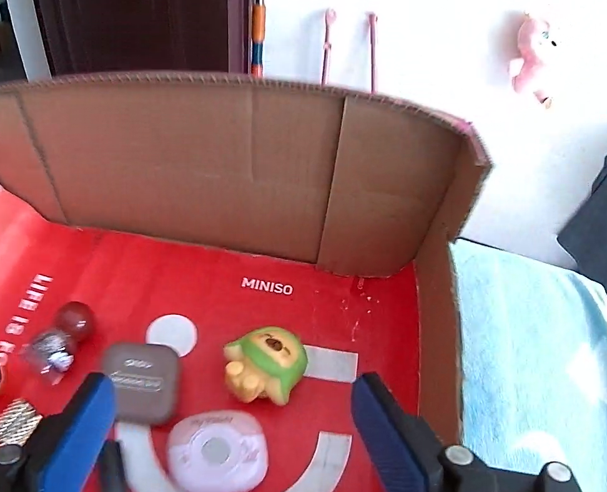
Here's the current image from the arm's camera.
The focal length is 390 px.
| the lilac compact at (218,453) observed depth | 6.5 in |
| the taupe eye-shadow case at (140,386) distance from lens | 7.3 in |
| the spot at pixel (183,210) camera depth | 10.2 in |
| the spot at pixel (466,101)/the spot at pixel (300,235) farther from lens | The spot at pixel (466,101) |
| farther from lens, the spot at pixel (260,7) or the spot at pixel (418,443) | The spot at pixel (260,7) |
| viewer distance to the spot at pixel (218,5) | 24.8 in |
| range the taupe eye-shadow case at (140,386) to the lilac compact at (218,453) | 2.3 in |
